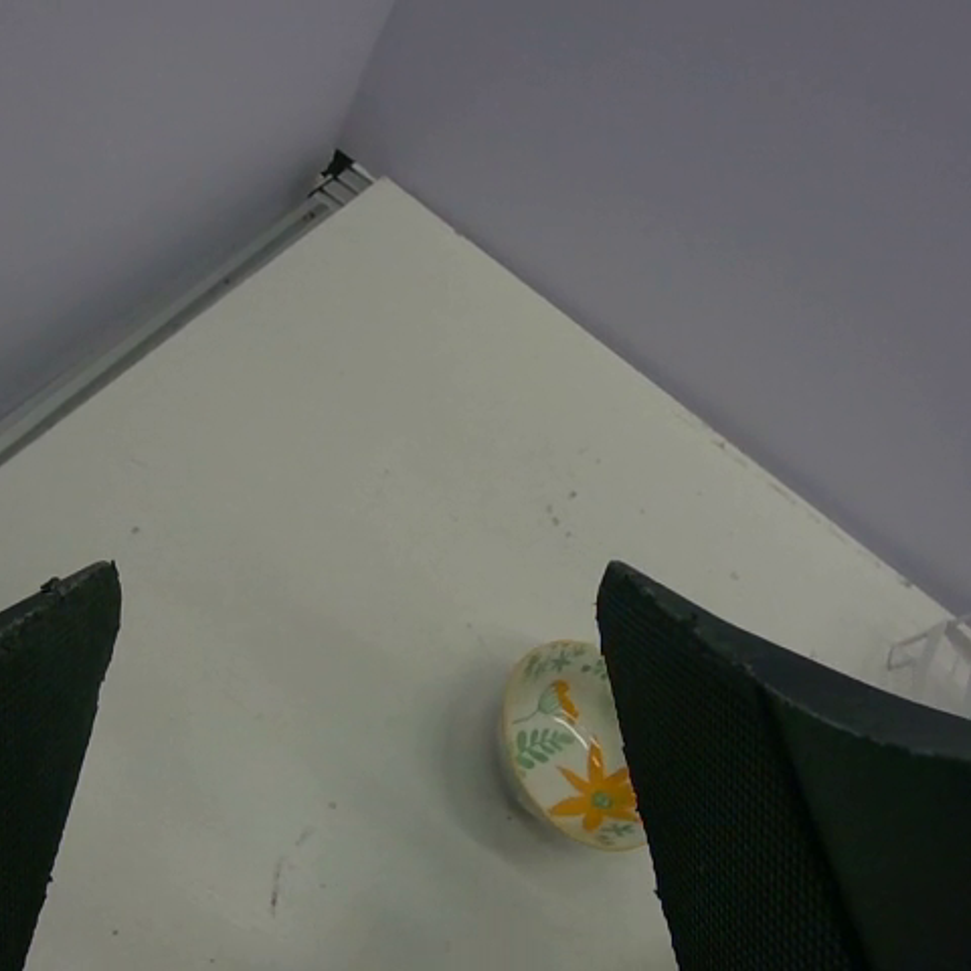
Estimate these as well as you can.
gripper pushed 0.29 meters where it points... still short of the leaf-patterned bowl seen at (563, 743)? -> nope
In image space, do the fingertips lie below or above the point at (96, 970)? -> above
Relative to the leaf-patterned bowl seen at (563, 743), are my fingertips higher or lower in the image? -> higher
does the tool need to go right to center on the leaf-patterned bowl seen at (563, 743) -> yep
